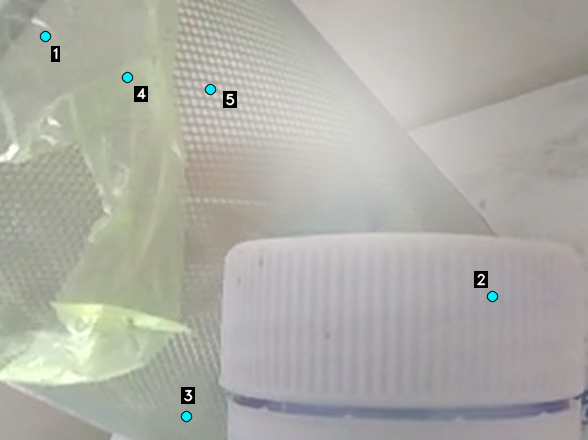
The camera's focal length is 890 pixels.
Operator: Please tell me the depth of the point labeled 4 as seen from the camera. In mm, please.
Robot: 315 mm
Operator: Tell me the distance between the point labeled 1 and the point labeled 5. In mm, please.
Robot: 68 mm
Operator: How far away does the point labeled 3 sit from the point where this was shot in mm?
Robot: 392 mm
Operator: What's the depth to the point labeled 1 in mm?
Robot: 300 mm
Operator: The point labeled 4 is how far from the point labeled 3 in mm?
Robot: 155 mm
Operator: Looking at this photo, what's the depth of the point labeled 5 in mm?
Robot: 348 mm
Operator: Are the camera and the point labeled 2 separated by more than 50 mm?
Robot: yes
